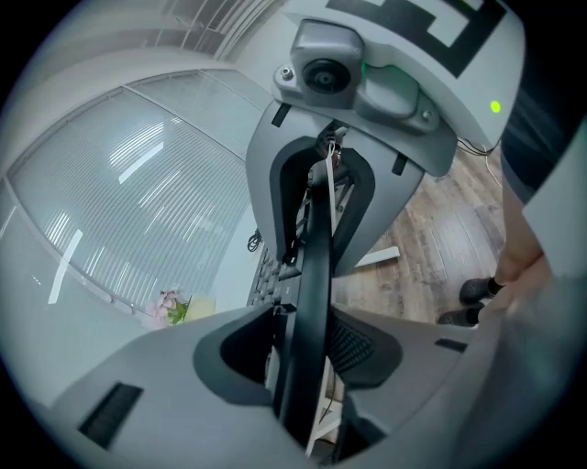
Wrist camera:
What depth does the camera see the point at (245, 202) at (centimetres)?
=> approx. 79.7 cm
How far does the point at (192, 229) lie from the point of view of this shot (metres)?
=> approx. 0.561 m
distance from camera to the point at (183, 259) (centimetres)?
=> approx. 50.3 cm
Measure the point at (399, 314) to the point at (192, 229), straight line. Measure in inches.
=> approx. 43.2 in
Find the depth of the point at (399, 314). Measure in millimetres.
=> approx. 543 mm
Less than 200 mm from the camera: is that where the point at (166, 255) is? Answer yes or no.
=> no
